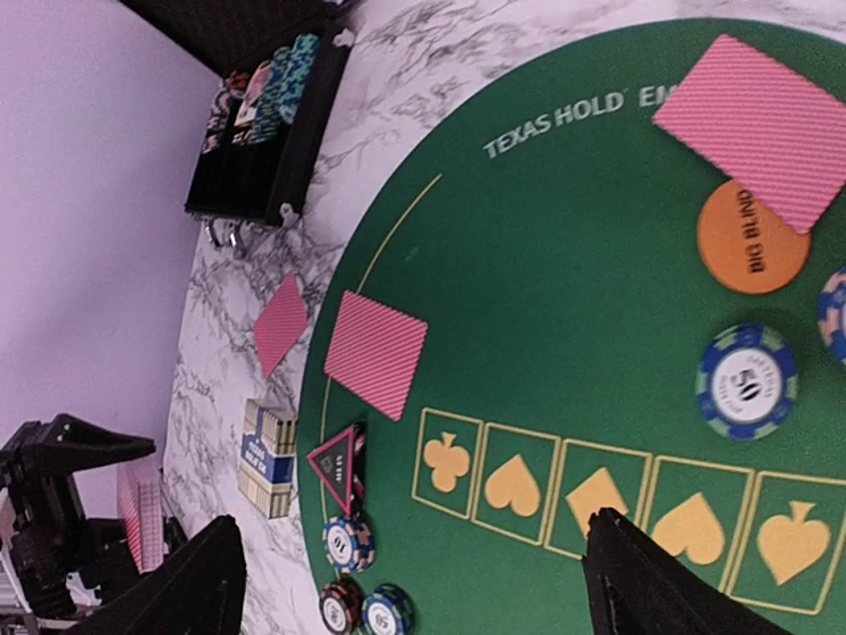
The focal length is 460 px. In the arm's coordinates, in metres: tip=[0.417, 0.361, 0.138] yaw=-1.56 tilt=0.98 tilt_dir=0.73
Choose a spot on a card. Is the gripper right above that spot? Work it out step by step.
Card: at (600, 475)
Where the gripper would land: (611, 474)
Offset right in the picture: about -0.005 m
Offset up in the picture: about -0.001 m
Picture right, in the arm's axes = (cos(yaw), sin(yaw)) = (cos(-1.56), sin(-1.56)) = (0.011, -1.000)
Picture up, in the arm's axes = (-sin(yaw), cos(yaw)) = (1.000, 0.011)
Move = offset right * picture right + offset up * picture up = -0.005 * (0.011, -1.000) + (-0.001) * (1.000, 0.011) = (-0.001, 0.005) m
Goal = tip + move = (0.417, 0.361) + (-0.001, 0.005) = (0.416, 0.366) m
Distance to move = sqrt((-0.001)^2 + 0.005^2) = 0.005 m
Lined up (within 0.02 m)? 0.005 < 0.02, so yes
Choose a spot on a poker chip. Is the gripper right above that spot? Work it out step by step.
Poker chip: at (747, 380)
Where the gripper would land: (611, 474)
Offset right in the picture: about 0.063 m
Offset up in the picture: about 0.034 m
Picture right, in the arm's axes = (cos(yaw), sin(yaw)) = (cos(-1.56), sin(-1.56)) = (0.011, -1.000)
Picture up, in the arm's axes = (-sin(yaw), cos(yaw)) = (1.000, 0.011)
Move = offset right * picture right + offset up * picture up = 0.063 * (0.011, -1.000) + 0.034 * (1.000, 0.011) = (0.035, -0.063) m
Goal = tip + move = (0.417, 0.361) + (0.035, -0.063) = (0.452, 0.298) m
Distance to move = sqrt(0.035^2 + (-0.063)^2) = 0.072 m
Lined up (within 0.02 m)? 0.072 >= 0.02, so no
